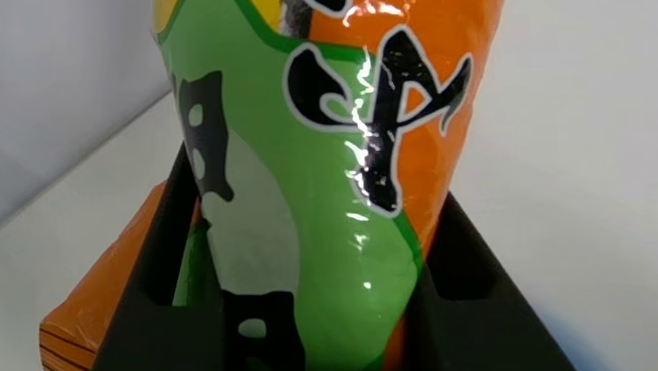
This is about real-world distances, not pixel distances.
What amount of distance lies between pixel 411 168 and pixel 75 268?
1.151ft

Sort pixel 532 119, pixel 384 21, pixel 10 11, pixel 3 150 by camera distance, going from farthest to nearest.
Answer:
pixel 532 119 > pixel 3 150 > pixel 10 11 > pixel 384 21

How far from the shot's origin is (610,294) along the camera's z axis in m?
0.335

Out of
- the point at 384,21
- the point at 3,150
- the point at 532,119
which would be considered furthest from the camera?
the point at 532,119

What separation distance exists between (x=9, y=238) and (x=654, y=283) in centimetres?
40.3

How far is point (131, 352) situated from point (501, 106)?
0.352 metres

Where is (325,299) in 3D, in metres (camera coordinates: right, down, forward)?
(-0.001, 0.014, 0.072)

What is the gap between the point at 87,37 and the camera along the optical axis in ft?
1.059

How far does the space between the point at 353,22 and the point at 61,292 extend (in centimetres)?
35.8

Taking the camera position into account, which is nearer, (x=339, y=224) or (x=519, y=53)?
(x=339, y=224)

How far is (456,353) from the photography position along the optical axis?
0.072 metres

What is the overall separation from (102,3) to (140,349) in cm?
29.7

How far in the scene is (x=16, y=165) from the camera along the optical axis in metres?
0.356

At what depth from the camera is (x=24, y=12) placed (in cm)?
28.2

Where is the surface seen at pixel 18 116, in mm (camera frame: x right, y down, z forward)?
(-192, -43, 328)

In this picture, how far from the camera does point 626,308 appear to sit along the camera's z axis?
332 mm

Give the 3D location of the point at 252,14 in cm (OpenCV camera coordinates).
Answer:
(-0.9, -2.0, 6.5)

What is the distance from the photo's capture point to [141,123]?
0.404 meters

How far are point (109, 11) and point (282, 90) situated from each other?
0.979 ft

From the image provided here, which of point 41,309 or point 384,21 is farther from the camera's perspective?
point 41,309

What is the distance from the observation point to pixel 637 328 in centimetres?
32.8

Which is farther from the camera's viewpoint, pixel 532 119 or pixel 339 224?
pixel 532 119

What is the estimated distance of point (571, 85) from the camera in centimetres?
38.7
